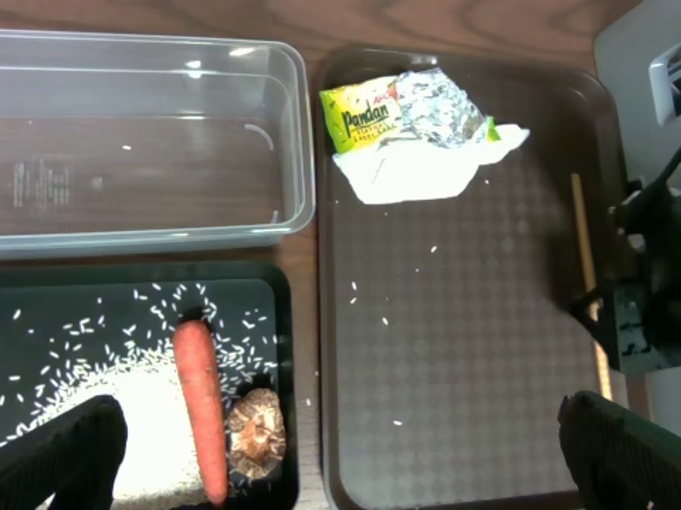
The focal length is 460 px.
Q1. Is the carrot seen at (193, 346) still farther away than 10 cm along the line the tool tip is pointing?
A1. Yes.

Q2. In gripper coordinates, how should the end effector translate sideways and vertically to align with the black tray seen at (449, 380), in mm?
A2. Right by 89 mm and down by 194 mm.

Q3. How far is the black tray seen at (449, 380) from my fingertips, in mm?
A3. 316 mm.

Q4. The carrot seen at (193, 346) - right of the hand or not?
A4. No.

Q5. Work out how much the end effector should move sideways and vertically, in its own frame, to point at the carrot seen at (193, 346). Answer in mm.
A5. Left by 108 mm and down by 132 mm.

